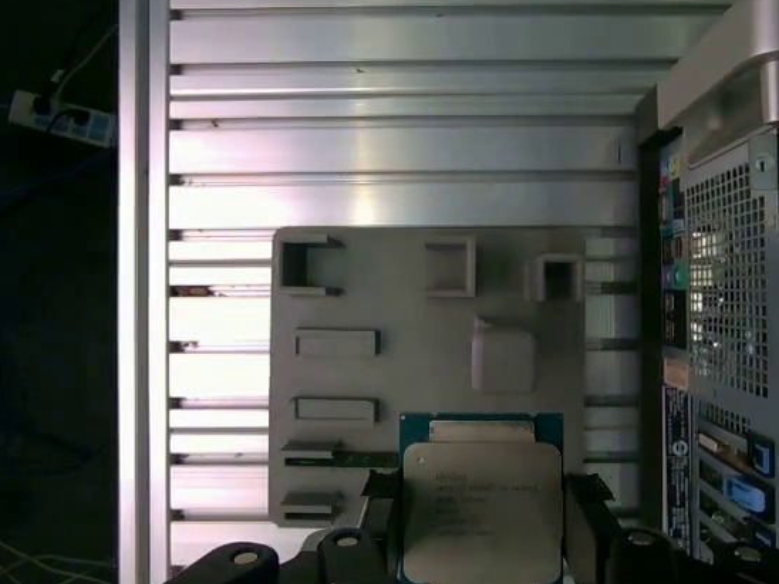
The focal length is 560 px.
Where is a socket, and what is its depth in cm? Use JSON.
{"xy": [98, 132], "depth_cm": 119.3}
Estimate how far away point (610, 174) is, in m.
0.397
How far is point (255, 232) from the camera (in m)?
0.398
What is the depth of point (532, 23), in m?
0.397
